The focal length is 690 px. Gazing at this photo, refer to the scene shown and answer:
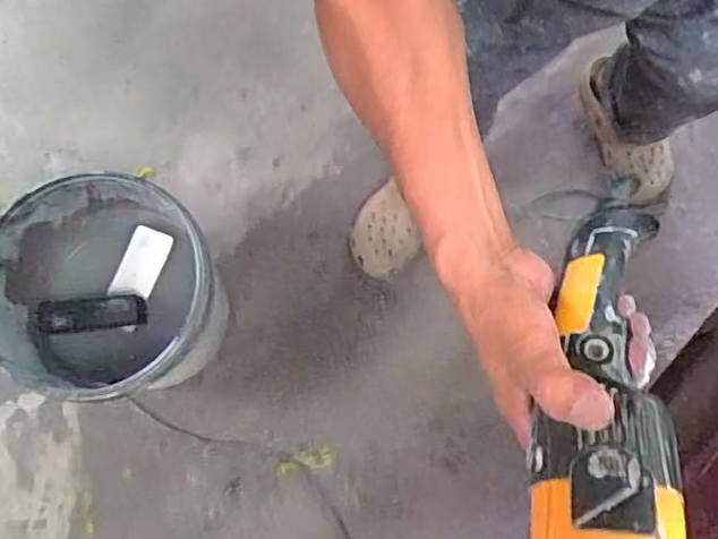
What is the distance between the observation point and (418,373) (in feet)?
3.857

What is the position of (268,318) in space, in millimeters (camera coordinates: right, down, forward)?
(-157, 86, 1214)

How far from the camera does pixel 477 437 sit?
1139mm

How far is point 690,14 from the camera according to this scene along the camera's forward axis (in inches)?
25.57

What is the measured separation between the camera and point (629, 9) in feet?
2.020

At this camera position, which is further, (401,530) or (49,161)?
(49,161)

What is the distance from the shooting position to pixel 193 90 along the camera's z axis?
1370 mm

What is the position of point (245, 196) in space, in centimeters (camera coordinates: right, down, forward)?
(-21.2, -13.6, 129.3)

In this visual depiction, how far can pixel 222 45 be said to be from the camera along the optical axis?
54.05 inches

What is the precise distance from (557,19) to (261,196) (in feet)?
2.442

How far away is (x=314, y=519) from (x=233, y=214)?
21.80 inches

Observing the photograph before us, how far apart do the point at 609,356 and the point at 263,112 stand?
3.466ft

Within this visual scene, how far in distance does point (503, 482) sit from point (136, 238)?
0.716 metres

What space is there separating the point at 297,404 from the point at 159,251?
0.344 meters

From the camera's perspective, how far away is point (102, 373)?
41.00 inches

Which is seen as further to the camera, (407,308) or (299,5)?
(299,5)

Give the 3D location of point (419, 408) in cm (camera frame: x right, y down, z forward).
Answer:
(10.1, 23.2, 115.9)

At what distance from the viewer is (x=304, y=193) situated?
4.208 feet

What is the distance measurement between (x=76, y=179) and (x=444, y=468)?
712mm

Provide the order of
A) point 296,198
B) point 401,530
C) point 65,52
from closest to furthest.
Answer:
point 401,530
point 296,198
point 65,52

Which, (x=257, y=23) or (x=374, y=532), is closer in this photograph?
(x=374, y=532)

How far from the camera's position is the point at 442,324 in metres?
1.199

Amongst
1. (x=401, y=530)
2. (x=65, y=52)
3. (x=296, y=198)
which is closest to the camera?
(x=401, y=530)
